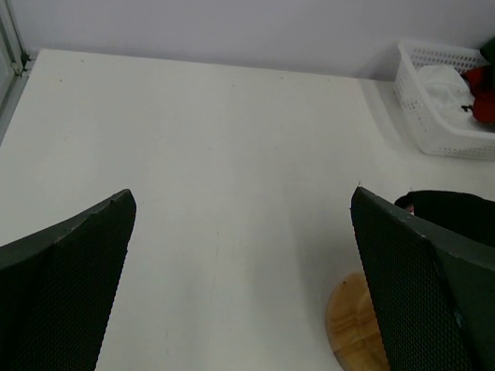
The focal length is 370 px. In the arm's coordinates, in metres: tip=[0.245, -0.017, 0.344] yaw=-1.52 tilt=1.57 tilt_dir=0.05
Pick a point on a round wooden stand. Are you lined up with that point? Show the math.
Round wooden stand: at (355, 323)
Where the gripper would land if lowered straight down: (190, 358)
Gap right in the image ≈ 0.195 m
Gap up in the image ≈ 0.040 m
Image right, in the arm's axes = (cos(yaw), sin(yaw)) = (cos(-1.52), sin(-1.52)) = (0.051, -0.999)
Image up, in the arm's axes = (-sin(yaw), cos(yaw)) = (0.999, 0.051)
Move = gap right × image right + gap up × image up = 0.195 × (0.051, -0.999) + 0.040 × (0.999, 0.051) = (0.050, -0.193) m
Target = tip + move = (0.245, -0.017) + (0.050, -0.193) = (0.295, -0.210) m
Length of the move = √(0.050² + (-0.193)²) = 0.199 m
Lined up (within 0.02 m)? 0.199 ≥ 0.02, so no
